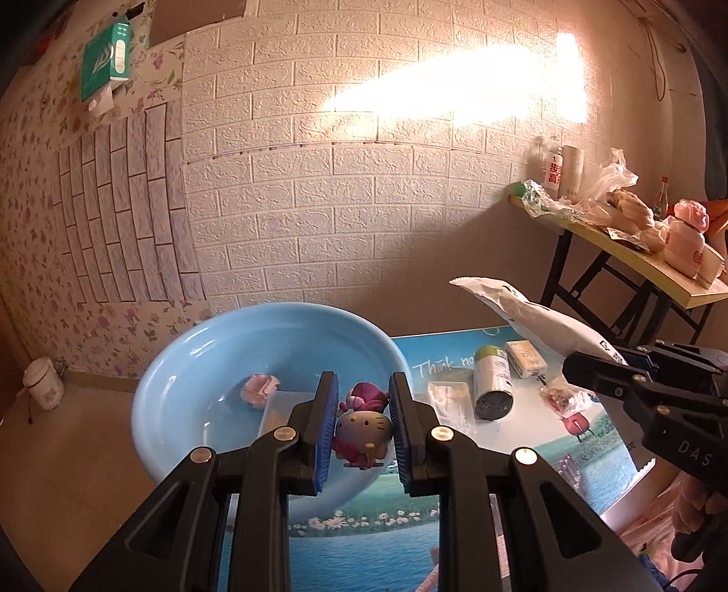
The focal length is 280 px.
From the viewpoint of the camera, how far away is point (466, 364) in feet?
1.249

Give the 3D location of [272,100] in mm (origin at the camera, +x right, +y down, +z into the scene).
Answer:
(-215, -491, 499)

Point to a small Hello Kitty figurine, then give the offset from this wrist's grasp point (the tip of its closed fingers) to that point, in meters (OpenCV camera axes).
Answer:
(364, 427), offset (0.001, 0.011, -0.029)

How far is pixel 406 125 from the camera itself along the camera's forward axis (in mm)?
571

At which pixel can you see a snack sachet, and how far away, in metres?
(563,396), 0.293 metres

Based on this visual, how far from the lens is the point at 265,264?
723 millimetres

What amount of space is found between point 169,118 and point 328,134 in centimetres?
43.5

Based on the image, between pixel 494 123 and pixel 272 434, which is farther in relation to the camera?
pixel 494 123

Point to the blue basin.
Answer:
(172, 364)

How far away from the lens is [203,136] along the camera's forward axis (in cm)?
51.2

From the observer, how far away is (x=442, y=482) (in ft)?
0.216

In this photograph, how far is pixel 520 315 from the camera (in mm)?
145

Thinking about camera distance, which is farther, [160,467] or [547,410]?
[547,410]

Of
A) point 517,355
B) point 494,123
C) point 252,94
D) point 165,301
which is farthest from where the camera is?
point 165,301

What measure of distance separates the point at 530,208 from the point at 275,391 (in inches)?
25.08

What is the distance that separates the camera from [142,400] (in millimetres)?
183

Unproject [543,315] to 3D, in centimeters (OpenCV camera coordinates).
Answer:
(10.3, 0.4, 13.7)

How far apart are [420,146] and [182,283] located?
767 millimetres

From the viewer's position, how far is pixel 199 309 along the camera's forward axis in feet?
2.506

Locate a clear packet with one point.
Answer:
[448, 399]

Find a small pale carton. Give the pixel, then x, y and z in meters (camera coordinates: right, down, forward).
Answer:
(526, 358), at (0.237, 0.072, 0.354)

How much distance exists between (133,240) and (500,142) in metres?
1.102

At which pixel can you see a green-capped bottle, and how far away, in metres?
(492, 380), 0.286 metres
